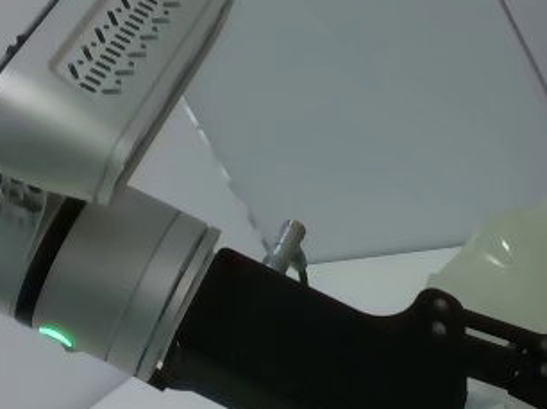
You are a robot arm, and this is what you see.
Find the depth of pixel <331, 33>.
=> It's roughly 0.767 metres from the lens.
What distance is there between the plate @ <544, 267> and pixel <431, 240>?
=> Around 0.240 metres.
What's the as-the-crow-flies distance from pixel <251, 215> to pixel <331, 33>?
=> Approximately 0.271 metres.
Please report the distance between the lens and the plate @ <544, 267>.
=> Somewhere near 0.570 metres.
what is distance of pixel <199, 408> to the camera
=> Its depth is about 0.752 metres.
how far pixel <370, 345> from pixel <63, 361>
=> 0.603 metres
i need the depth for pixel <63, 361>
=> That's 0.907 metres.
